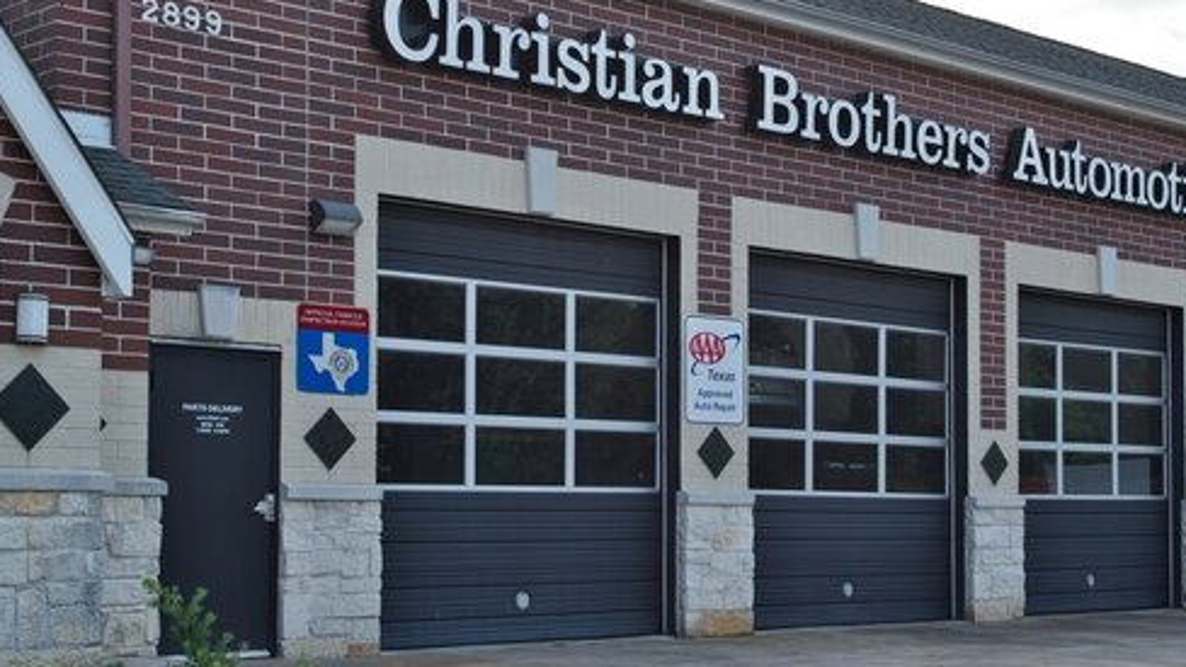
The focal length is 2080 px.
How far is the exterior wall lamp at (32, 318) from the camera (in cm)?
1232.8
